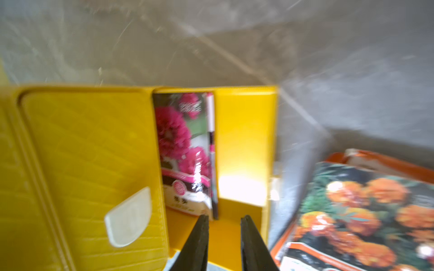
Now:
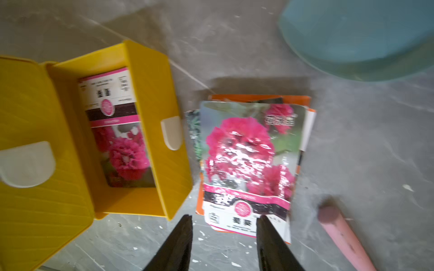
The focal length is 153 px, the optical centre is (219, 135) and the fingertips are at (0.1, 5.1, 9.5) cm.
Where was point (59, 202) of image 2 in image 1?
[146, 249]
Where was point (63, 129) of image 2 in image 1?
[157, 165]
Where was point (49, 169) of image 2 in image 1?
[146, 217]
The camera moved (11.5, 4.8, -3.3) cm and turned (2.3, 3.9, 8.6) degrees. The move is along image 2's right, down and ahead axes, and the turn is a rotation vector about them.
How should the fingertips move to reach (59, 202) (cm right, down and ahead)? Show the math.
Match in image 1: (146, 249)
Lens distortion: small
With the camera's turn undone = (146, 249) rotated by (-2.3, -3.9, -8.6) degrees = (150, 274)
Disparity in x = 150 − 59 = 91 px
Pixels from centre = 150 − 219 = -69 px
Depth = (focal length × move right − pixels from centre × move ahead) / disparity = (153 × 11.5 − (-69) × (-3.3)) / 91 = (1759.5 − 227.7) / 91 = 1531.8 / 91 = 16.8 cm
Right of the camera ≈ -17.6 cm
Down from the camera ≈ 6.9 cm
Offset = (right, down, depth) − fingertips = (-17.6, 6.9, 16.8) − (0.1, 5.1, 9.5) = (-17.7, 1.8, 7.3) cm
Between the fingers? no
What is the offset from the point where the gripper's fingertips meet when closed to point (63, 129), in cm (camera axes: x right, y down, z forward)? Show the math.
Match in image 1: (157, 165)
Lens distortion: small
With the camera's turn undone = (157, 165) rotated by (-2.3, -3.9, -8.6) degrees = (150, 183)
Disparity in x = 150 − 63 = 87 px
Pixels from centre = 150 − 219 = -69 px
Depth = (focal length × move right − pixels from centre × move ahead) / disparity = (153 × 11.5 − (-69) × (-3.3)) / 87 = (1759.5 − 227.7) / 87 = 1531.8 / 87 = 17.6 cm
Right of the camera = (x − centre x) × depth / focal length = (63 − 219) × 17.6 / 153 = -17.9 cm
Down from the camera = (y − centre y) × depth / focal length = (129 − 135) × 17.6 / 153 = -0.7 cm
Offset = (right, down, depth) − fingertips = (-17.9, -0.7, 17.6) − (0.1, 5.1, 9.5) = (-18.0, -5.8, 8.1) cm
Between the fingers? no
